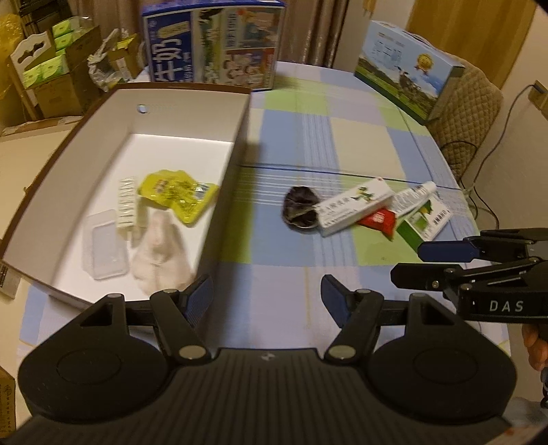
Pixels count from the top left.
Measured from the camera, point x=158, y=130 is 16 inches away.
Measured from the camera, point x=424, y=147 is 20 inches away.
Measured from the camera, point x=398, y=228 is 14 inches away.
Measured from the camera, point x=68, y=170 is 11 inches away.
Measured from the camera, point x=86, y=86 is 34 inches away.
